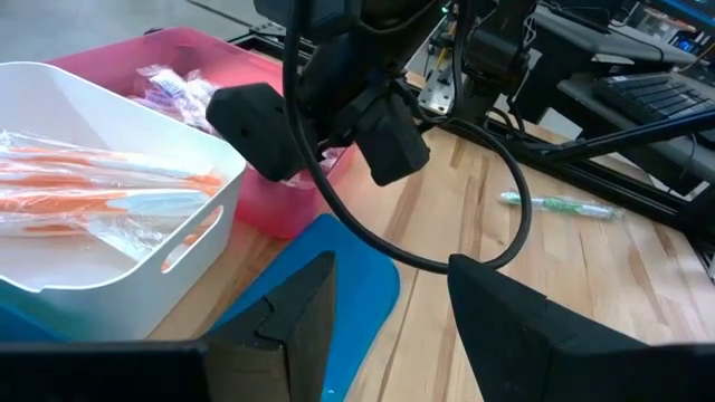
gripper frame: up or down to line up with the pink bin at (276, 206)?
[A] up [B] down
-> B
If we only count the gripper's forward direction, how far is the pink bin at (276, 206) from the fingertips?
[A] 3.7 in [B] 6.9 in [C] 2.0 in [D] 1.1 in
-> B
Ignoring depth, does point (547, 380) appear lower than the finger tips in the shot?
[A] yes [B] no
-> A
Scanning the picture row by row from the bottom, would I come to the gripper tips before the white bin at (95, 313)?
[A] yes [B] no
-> B
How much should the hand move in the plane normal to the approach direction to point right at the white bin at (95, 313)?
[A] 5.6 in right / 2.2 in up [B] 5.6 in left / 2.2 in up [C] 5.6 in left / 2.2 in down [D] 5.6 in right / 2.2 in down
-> C
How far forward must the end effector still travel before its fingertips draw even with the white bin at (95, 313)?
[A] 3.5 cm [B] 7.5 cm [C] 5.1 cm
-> C
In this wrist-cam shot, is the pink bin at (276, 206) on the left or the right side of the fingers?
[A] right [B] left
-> B
